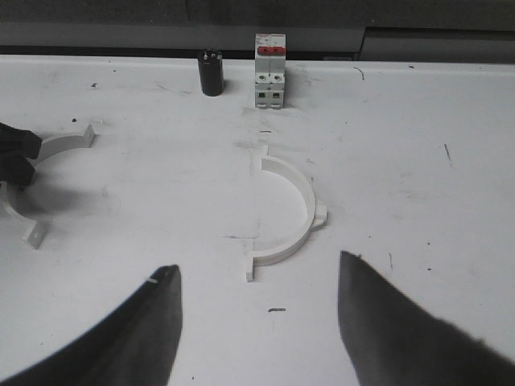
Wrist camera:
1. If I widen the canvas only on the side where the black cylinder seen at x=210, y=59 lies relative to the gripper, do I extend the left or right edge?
left
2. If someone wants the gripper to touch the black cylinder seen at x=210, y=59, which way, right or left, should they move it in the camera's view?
left
